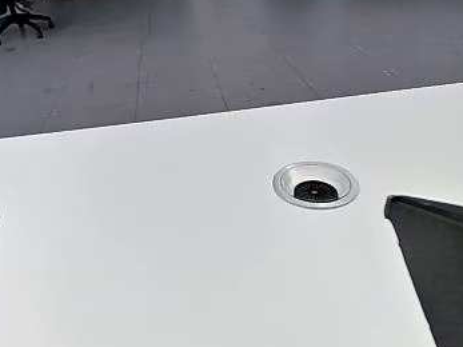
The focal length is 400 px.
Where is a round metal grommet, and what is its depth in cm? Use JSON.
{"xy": [308, 184], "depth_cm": 33.2}
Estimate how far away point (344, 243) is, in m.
0.270
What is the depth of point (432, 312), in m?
0.084
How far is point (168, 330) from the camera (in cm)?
22.8
